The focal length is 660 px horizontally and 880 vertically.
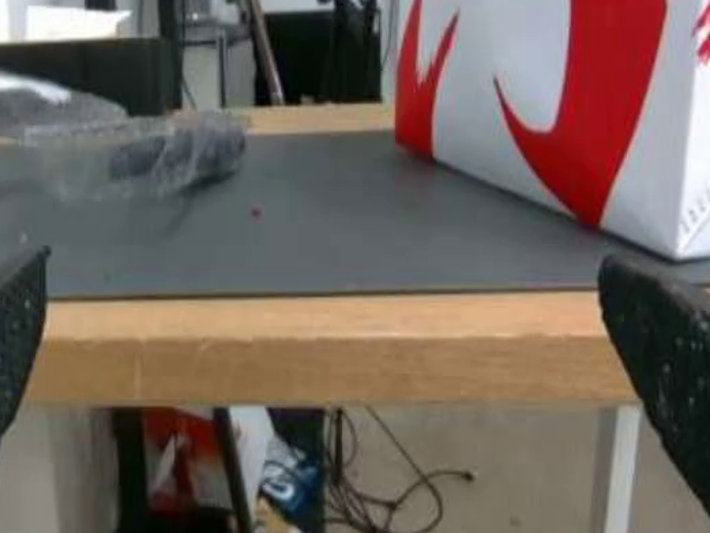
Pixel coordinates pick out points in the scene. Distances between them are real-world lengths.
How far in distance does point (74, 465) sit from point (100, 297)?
948 millimetres

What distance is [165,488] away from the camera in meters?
1.335

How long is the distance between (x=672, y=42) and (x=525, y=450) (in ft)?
5.181

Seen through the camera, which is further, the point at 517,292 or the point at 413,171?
the point at 413,171

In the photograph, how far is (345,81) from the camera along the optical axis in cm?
202.6

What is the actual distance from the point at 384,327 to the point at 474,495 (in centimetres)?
142.8

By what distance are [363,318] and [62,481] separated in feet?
3.172

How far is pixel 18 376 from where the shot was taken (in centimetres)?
10.1

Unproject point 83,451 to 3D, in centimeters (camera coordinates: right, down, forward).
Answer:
(-49.3, 25.4, 115.8)

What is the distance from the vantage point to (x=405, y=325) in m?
0.267

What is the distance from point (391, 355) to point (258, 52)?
2.606 meters

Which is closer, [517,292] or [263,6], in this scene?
[517,292]

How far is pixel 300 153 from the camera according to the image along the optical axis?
0.566 m

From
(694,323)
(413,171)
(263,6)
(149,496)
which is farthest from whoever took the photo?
(263,6)

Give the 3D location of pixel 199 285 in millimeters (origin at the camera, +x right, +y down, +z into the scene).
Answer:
(-71, 7, 294)

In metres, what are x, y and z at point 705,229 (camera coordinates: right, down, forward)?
(0.156, -0.013, 0.321)

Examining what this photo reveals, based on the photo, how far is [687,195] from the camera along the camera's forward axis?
0.312 meters

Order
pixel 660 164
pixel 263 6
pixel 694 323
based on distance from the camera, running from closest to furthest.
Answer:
1. pixel 694 323
2. pixel 660 164
3. pixel 263 6

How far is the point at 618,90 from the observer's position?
13.12 inches

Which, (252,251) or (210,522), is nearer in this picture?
(252,251)

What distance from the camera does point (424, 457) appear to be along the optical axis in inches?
68.14

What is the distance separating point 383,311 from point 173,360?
0.086 m

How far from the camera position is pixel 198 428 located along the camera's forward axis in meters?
1.310
